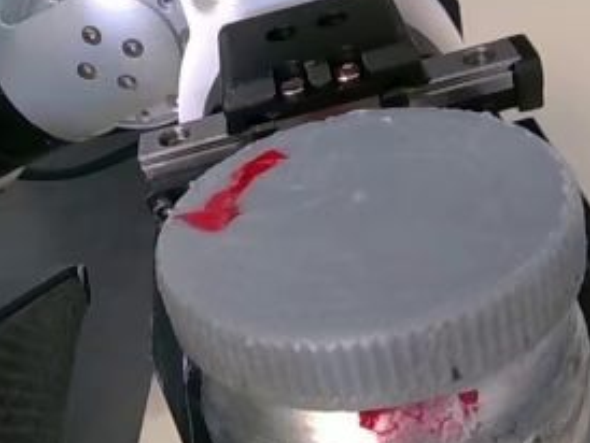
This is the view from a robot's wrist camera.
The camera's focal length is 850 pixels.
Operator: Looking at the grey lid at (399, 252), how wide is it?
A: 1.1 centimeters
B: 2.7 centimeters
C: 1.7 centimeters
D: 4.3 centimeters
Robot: D: 4.3 centimeters
